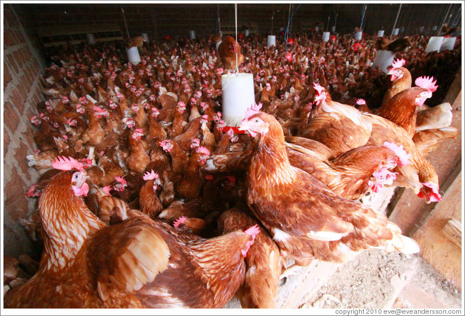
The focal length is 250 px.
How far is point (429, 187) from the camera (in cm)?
119.1
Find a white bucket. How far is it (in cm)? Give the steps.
Pixel: (236, 97)
Edge pixels: (232, 125), (240, 72)
Apparent span = √((240 − 232)² + (125 − 72)²) = 54 px
Actual span ≈ 35.0 cm
Distance from the camera = focal length × actual span ÷ apparent span = 250 × 35.0 ÷ 54 = 162.0 cm
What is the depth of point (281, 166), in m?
0.93
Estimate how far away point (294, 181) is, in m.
0.94
